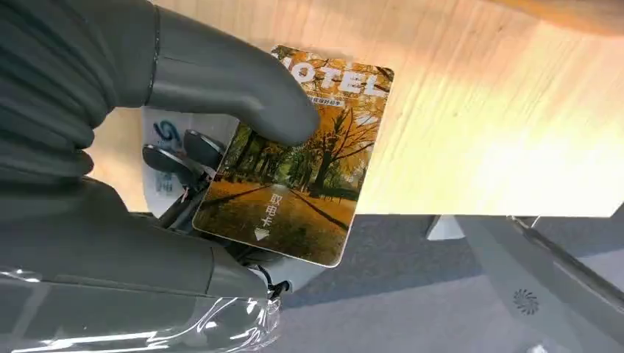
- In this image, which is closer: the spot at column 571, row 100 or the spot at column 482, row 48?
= spot at column 482, row 48
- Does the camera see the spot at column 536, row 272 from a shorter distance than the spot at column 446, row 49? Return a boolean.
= False
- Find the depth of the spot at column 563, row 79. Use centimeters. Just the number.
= 27.0
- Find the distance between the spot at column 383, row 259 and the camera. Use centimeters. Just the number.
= 159.9
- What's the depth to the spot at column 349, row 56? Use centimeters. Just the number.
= 19.6
